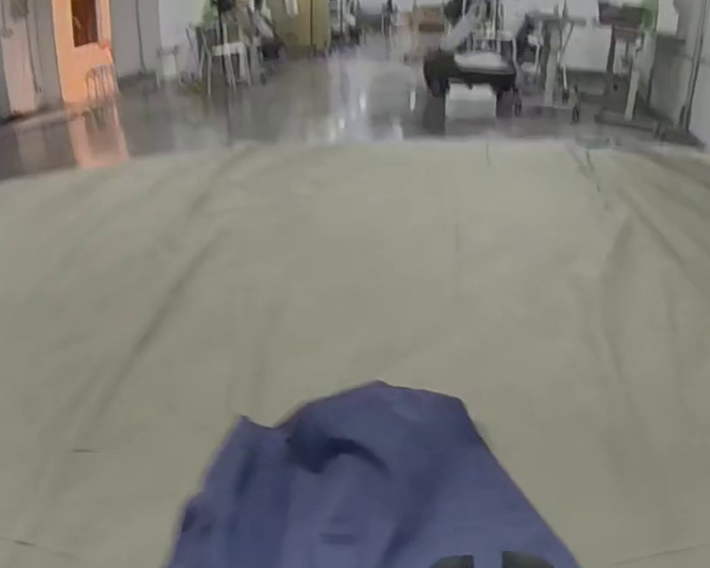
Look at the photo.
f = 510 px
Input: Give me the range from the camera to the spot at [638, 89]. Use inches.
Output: 128.0
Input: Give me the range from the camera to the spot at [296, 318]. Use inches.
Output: 16.1
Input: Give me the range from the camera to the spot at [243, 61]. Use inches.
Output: 203.5
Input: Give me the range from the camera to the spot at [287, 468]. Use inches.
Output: 10.7
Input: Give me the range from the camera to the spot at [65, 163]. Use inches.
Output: 145.0
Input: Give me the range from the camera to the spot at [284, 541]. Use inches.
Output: 9.2
